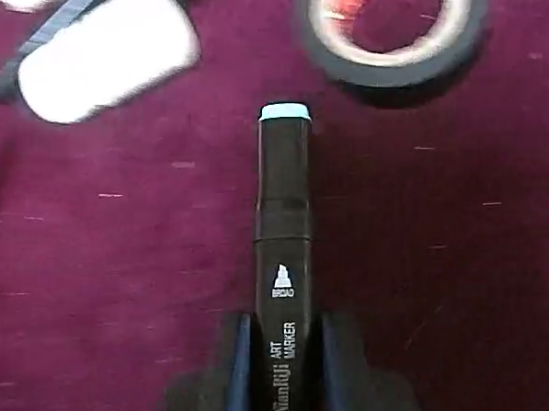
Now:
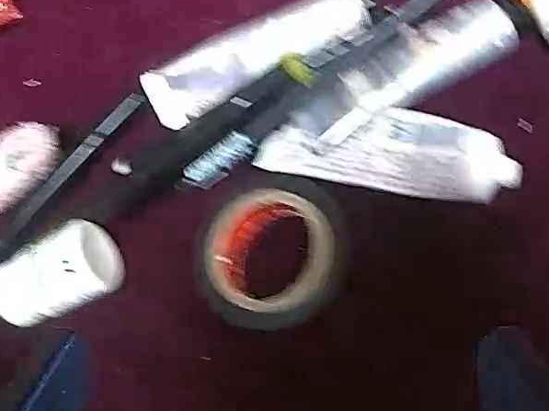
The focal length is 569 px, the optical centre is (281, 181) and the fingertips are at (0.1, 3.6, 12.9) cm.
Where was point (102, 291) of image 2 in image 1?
[176, 68]
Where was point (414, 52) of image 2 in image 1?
out of view
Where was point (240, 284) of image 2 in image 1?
[358, 40]
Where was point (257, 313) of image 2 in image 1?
[380, 68]
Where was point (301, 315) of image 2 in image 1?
[436, 67]
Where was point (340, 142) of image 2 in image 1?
out of view
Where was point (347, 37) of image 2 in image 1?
out of view
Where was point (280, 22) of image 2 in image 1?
out of view
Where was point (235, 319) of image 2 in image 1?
[353, 76]
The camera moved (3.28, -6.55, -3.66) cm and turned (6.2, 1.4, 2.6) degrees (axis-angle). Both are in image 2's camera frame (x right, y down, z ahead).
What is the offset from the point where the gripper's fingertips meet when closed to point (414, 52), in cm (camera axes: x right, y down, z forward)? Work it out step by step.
Match in image 1: out of view, so can't triangulate
Depth ~ 21.7 cm
Right of the camera ~ 5.3 cm
Down from the camera ~ -5.1 cm
Offset = (right, down, depth) - fingertips = (5.3, -5.1, 21.7) - (0.1, 3.6, 12.9) = (5.2, -8.7, 8.8) cm
Would closing now pinch that exact spot? no
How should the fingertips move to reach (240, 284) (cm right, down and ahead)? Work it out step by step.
Match in image 1: (358, 40)
Lens distortion: small
Without the rotation = (358, 40) rotated by (-6.2, -1.4, -2.6) degrees = (337, 101)
Disparity in y = 101 - 284 = -183 px
Pixels from centre = 101 - 181 = -80 px
Depth = (focal length * move down - pixels from centre * move ahead) / disparity = (569 * (-6.55) - (-80) * (-3.66)) / (-183) = (-3726.95 - 292.8) / (-183) = -4019.75 / (-183) = 22.0 cm
Right of the camera = (x - centre x) * depth / focal length = (240 - 281) * 22.0 / 569 = -1.6 cm
Down from the camera = (y - centre y) * depth / focal length = (284 - 181) * 22.0 / 569 = 4.0 cm
Offset = (right, down, depth) - fingertips = (-1.6, 4.0, 22.0) - (0.1, 3.6, 12.9) = (-1.7, 0.4, 9.1) cm
Would closing now pinch that exact spot? no
